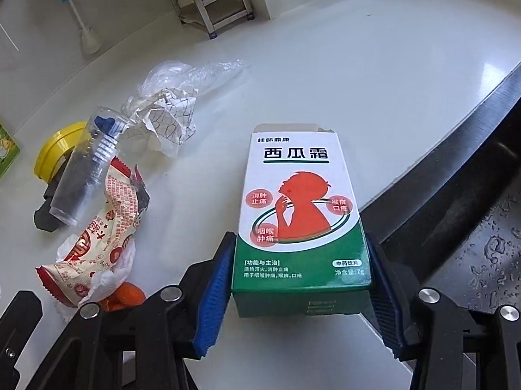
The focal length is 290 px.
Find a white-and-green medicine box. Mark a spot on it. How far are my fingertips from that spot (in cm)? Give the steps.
Where the fingertips would meet: pixel (301, 253), depth ≈ 12.9 cm
White-and-green medicine box: pixel (299, 216), depth ≈ 11.5 cm
Forward = object depth − fingertip depth = 11.5 − 12.9 = -1.4 cm
Right of the fingertips ≈ -0.1 cm
Down from the fingertips ≈ -2.0 cm
Total distance = √(forward² + right² + down²) = √((-1.4)² + (-0.1)² + (-2.0)²) = 2.4 cm
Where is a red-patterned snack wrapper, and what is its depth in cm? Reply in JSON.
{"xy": [99, 243], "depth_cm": 15.6}
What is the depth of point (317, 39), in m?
0.305
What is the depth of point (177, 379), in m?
0.048
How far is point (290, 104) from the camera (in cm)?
23.5
